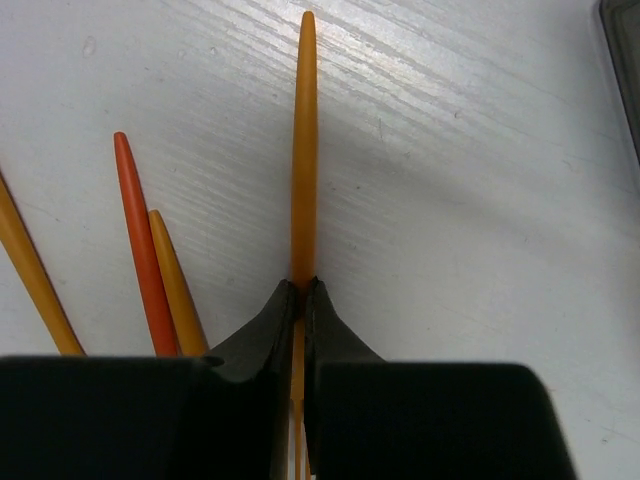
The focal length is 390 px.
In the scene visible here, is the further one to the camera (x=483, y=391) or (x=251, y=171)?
(x=251, y=171)

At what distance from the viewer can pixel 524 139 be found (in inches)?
5.28

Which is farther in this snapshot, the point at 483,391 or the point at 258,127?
the point at 258,127

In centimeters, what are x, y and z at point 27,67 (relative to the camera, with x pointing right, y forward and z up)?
(-9.5, 12.5, 5.8)

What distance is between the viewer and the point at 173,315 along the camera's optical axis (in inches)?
5.92

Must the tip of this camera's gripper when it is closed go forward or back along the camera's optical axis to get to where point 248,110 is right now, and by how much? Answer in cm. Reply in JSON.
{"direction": "back", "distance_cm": 1.9}

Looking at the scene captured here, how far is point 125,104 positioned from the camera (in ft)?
0.424

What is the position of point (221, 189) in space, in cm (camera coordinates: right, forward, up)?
(-3.5, 13.9, 2.0)

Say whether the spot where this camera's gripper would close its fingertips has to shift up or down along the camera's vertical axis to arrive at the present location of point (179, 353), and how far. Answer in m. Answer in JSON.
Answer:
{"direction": "down", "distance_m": 0.027}

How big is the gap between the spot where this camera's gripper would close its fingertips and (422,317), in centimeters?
4.9

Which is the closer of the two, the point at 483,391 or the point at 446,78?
the point at 483,391

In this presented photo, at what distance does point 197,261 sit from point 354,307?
0.206 ft

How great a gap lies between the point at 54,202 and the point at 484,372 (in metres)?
0.155

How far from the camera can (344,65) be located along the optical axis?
0.414 feet

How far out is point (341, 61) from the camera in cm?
12.6

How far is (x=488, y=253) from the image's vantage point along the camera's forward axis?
147 millimetres

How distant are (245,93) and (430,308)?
0.343ft

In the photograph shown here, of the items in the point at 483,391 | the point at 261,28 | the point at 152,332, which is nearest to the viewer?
the point at 483,391

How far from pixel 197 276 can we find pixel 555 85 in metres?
0.142

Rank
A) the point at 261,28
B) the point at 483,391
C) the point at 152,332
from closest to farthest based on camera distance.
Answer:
the point at 483,391 < the point at 261,28 < the point at 152,332

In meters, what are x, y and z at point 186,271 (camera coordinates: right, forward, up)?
(-0.051, 0.149, -0.010)

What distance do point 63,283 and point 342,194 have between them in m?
0.112

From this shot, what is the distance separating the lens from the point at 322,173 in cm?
13.7

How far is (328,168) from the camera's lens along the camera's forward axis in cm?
13.7

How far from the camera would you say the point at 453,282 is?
15.1cm

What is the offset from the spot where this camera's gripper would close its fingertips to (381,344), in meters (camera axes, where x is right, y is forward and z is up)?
(0.031, 0.010, -0.023)
